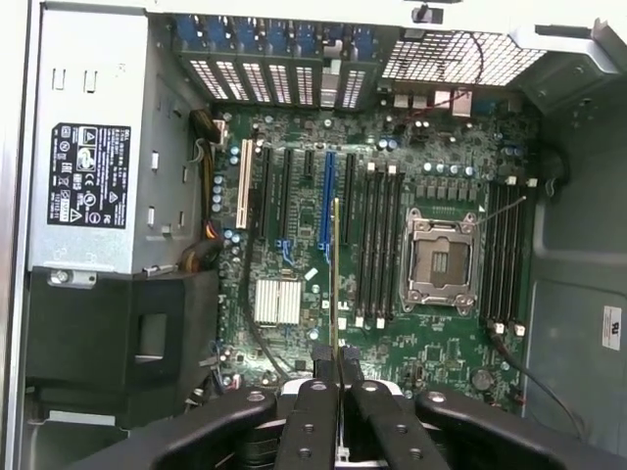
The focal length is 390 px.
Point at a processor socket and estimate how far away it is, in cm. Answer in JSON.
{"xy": [438, 257], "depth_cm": 38.2}
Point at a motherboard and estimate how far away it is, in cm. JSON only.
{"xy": [432, 188], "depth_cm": 37.6}
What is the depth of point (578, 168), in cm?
32.7
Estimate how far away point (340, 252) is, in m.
0.385
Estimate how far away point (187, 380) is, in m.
0.291
